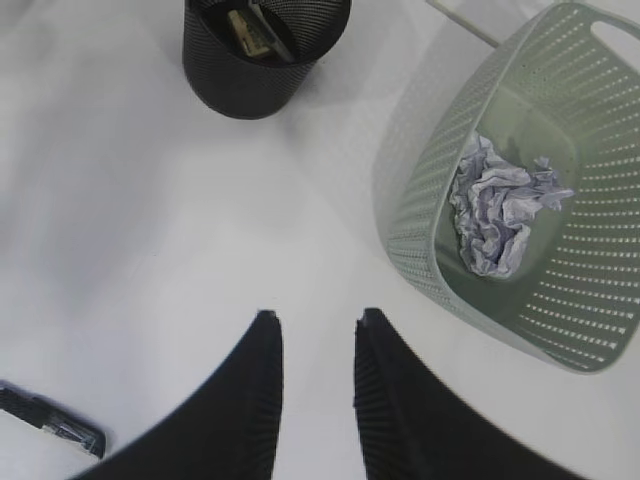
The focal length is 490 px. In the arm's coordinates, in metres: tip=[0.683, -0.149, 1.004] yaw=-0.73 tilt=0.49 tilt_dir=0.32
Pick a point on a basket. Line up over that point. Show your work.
Basket: at (554, 95)
Spot straight below the gripper: (229, 257)
Error right in the image ≈ 0.250 m
Error up in the image ≈ 0.121 m
Image right, in the arm's axes = (cos(yaw), sin(yaw)) = (cos(-0.73), sin(-0.73)) = (0.745, -0.667)
Image up, in the arm's axes = (-sin(yaw), cos(yaw)) = (0.667, 0.745)
Move = error right * image right + error up * image up = 0.250 * (0.745, -0.667) + 0.121 * (0.667, 0.745) = (0.267, -0.077) m
Target = tip + move = (0.683, -0.149) + (0.267, -0.077) = (0.950, -0.226) m
Distance to move = sqrt(0.267^2 + (-0.077)^2) = 0.278 m
Lined up before the move (within 0.02 m)? 0.278 >= 0.02, so no
